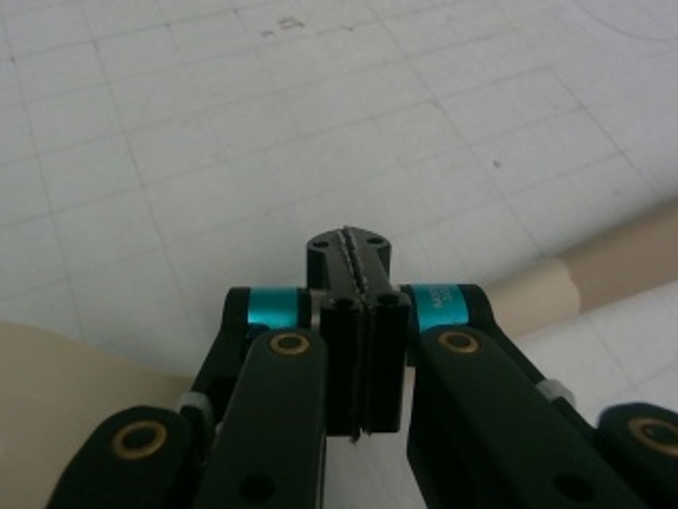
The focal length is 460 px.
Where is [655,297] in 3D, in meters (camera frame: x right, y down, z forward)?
(0.080, 0.011, 0.125)

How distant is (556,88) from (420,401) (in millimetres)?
136

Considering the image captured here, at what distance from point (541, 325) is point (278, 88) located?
0.099m

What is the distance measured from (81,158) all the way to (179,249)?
0.040m

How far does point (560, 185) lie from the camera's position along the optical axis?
0.144 metres

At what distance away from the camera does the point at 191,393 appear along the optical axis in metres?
0.067

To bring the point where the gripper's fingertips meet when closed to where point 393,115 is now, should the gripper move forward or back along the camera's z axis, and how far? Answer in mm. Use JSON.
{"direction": "forward", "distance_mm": 32}

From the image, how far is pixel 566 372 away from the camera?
0.118 meters

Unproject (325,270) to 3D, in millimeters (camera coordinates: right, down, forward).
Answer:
(-3, 3, 89)

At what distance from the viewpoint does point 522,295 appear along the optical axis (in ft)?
0.341

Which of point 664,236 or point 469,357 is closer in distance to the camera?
point 469,357

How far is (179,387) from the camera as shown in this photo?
8.8 centimetres

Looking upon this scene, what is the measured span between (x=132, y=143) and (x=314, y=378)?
0.317 feet

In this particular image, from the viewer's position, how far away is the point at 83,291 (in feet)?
0.346

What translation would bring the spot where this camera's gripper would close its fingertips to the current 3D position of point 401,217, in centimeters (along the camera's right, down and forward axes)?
(1.9, -1.7, 1.7)

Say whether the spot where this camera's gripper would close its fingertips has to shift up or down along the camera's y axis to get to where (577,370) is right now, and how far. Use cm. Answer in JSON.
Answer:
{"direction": "down", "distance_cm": 2.2}

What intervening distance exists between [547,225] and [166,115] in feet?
0.376

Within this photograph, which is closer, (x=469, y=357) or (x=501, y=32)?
(x=469, y=357)

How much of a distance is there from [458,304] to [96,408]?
0.070 meters

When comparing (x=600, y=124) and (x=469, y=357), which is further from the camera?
(x=600, y=124)

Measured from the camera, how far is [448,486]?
0.064m

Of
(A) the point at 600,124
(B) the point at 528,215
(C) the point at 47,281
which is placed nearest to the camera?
(C) the point at 47,281

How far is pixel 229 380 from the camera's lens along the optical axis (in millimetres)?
71

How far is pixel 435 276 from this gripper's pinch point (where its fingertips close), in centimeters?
2.9

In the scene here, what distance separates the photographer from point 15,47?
132 mm

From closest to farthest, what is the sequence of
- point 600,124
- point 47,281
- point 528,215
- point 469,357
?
1. point 469,357
2. point 47,281
3. point 528,215
4. point 600,124

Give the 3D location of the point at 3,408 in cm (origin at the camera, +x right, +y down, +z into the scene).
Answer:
(-6.3, 2.9, 8.1)
